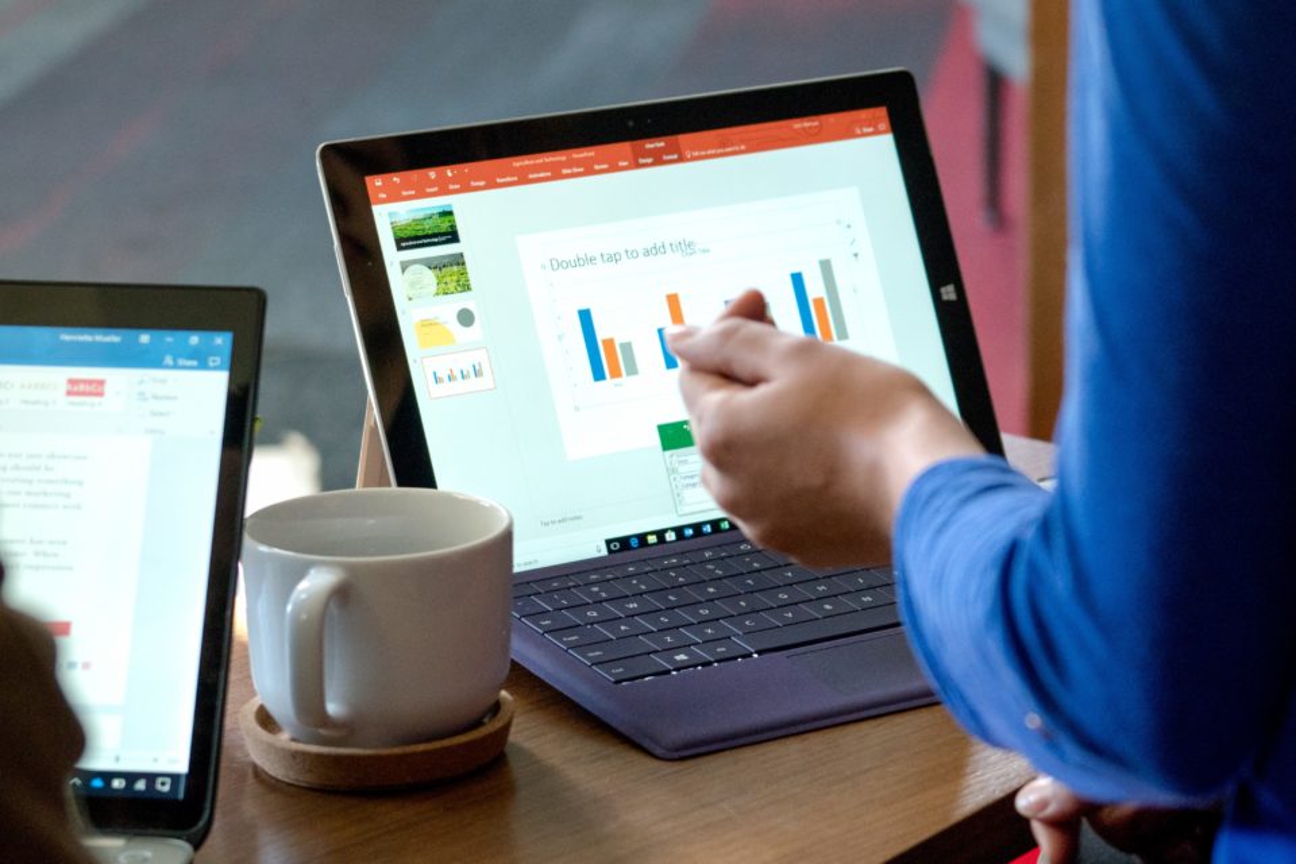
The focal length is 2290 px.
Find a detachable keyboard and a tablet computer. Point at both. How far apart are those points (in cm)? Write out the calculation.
Detachable keyboard: at (702, 609), depth: about 100.2 cm
Tablet computer: at (594, 396), depth: about 107.0 cm
Difference in the image plane: about 10.6 cm
Depth difference = 107.0 - 100.2 = 6.8 cm
Straight-line distance = sqrt(difference in the image plane^2 + depth difference^2) = sqrt(10.6^2 + 6.8^2) = 12.6 cm
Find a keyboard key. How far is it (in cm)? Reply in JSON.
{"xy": [820, 629], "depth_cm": 98.4}
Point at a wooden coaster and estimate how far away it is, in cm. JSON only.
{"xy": [371, 760], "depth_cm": 86.1}
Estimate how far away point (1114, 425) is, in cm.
68.7
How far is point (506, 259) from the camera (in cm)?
107.3
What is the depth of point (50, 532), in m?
0.834
